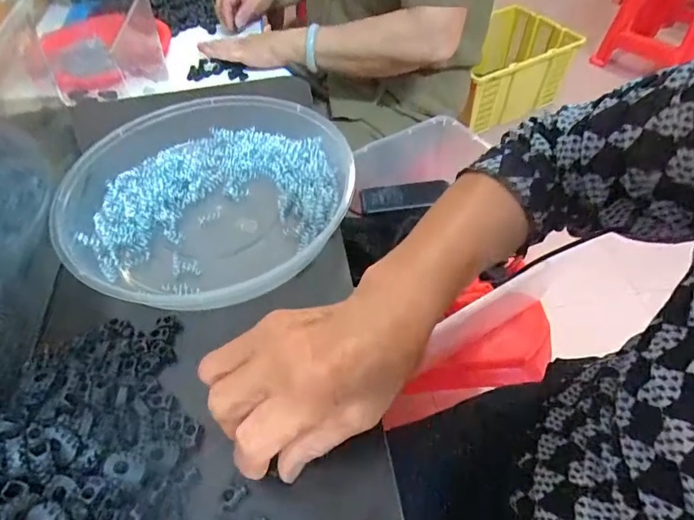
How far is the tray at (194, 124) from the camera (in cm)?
38.1
